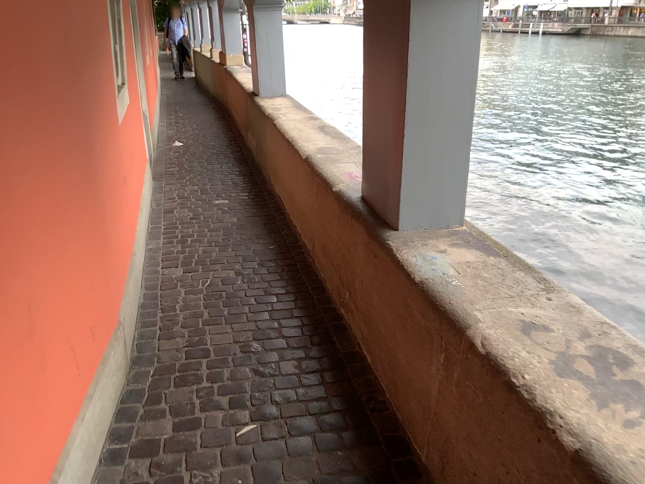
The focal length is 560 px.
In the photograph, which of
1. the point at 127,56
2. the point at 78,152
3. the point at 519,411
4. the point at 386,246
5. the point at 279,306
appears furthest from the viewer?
the point at 127,56

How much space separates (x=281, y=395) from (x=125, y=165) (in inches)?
57.5

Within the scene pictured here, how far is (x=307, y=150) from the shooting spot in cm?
343

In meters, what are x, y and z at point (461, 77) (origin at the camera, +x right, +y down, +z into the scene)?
(0.50, -0.59, 1.99)

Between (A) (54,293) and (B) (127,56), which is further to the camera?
(B) (127,56)

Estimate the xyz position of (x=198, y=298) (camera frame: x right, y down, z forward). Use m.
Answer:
(-0.65, 0.29, 2.88)

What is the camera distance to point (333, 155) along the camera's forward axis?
10.8 feet

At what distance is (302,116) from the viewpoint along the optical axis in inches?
180

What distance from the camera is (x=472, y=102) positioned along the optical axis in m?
2.05

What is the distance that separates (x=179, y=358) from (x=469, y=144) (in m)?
1.47

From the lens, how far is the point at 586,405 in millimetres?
1187

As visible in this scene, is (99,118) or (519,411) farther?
(99,118)

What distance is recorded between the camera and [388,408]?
2105 millimetres

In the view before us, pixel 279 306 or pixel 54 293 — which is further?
pixel 279 306

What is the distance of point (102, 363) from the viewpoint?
1933 millimetres

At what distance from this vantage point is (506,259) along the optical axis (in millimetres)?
1936

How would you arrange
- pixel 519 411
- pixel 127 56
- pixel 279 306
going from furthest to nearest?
pixel 127 56
pixel 279 306
pixel 519 411

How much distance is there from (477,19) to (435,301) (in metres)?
0.99

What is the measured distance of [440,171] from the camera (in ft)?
6.93

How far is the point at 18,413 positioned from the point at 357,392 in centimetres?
124

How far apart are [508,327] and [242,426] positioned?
101 cm

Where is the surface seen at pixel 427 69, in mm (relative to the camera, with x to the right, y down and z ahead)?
(369, -605, 1950)

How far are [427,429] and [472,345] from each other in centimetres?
45
